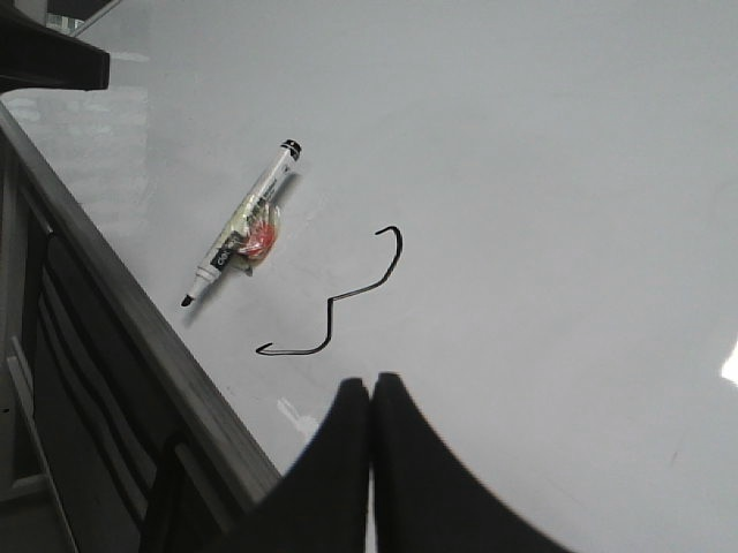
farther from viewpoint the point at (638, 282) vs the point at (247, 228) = point at (247, 228)
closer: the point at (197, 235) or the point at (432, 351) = point at (432, 351)
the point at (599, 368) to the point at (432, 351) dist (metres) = 0.081
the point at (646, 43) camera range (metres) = 0.360
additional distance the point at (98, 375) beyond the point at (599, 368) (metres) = 0.275
